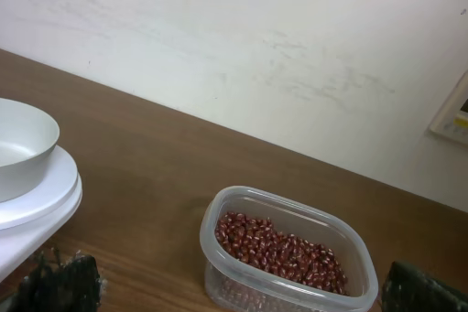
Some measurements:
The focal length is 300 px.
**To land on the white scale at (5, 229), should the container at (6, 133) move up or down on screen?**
down

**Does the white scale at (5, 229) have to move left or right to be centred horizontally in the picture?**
right

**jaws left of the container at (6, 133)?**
no

